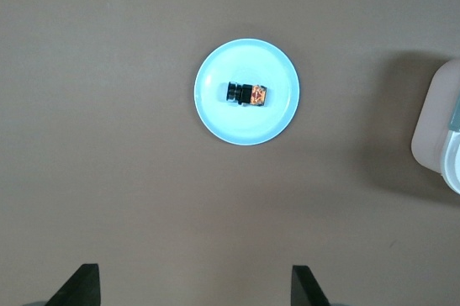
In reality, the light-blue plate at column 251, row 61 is 185 millimeters wide.
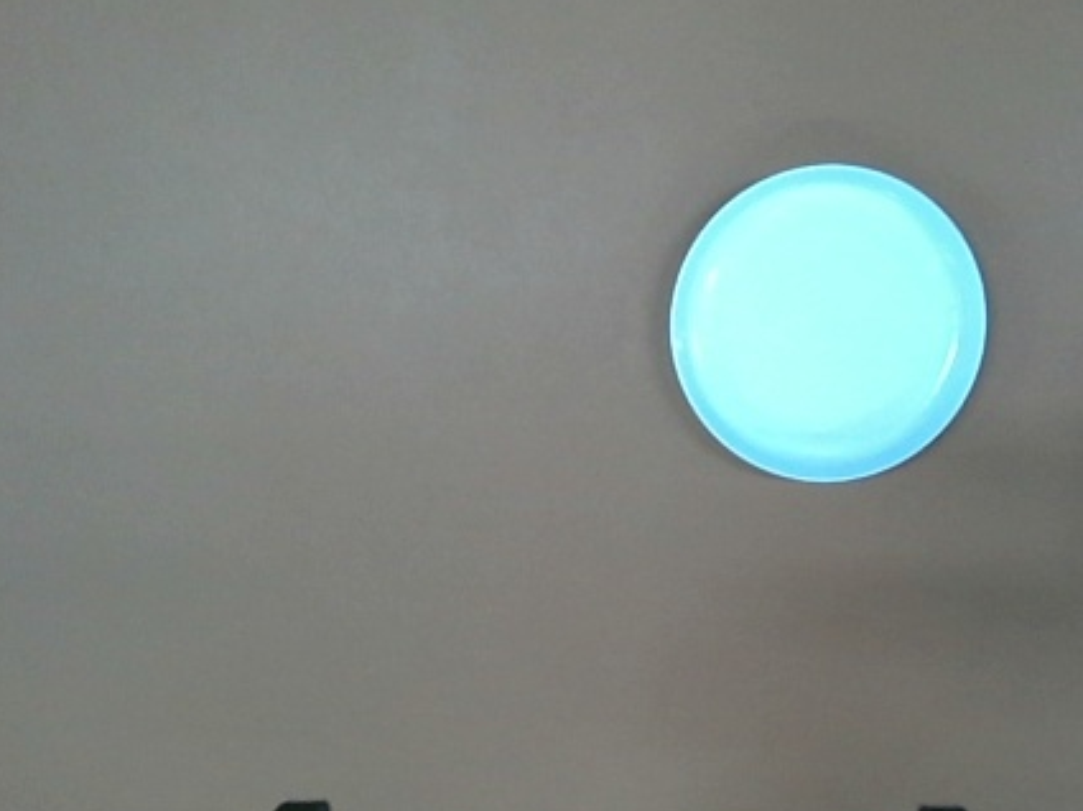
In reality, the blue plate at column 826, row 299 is 185 millimeters wide.
